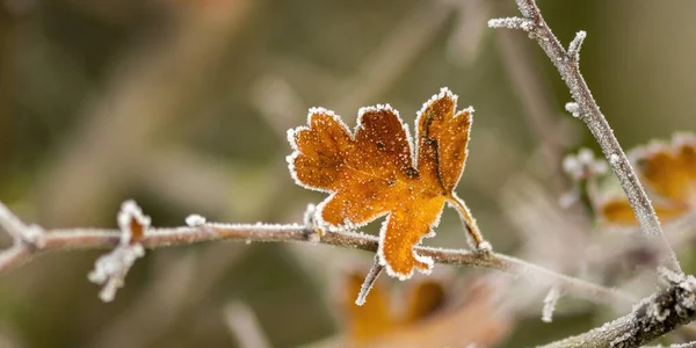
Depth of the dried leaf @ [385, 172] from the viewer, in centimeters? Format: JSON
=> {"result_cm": 20.6}
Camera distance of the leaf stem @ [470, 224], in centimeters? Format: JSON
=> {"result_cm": 20.8}
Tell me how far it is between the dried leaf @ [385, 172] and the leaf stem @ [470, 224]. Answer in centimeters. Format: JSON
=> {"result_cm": 1.9}
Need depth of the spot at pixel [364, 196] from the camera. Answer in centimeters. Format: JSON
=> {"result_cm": 20.4}
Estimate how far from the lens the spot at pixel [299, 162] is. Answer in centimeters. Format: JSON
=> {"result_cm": 20.0}
